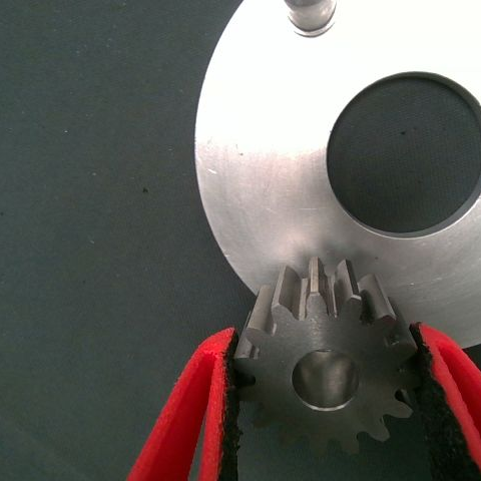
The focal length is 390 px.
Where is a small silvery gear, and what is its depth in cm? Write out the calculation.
Location: (322, 371)
Edge pixels: (234, 355), (412, 355)
Apparent size = 412 - 234 = 178 px
Physical size: about 3.9 cm
Distance = focal length * physical size / apparent size = 390 * 3.9 / 178 = 8.5 cm
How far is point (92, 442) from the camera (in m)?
0.171
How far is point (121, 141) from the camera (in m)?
0.135
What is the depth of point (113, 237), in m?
0.145
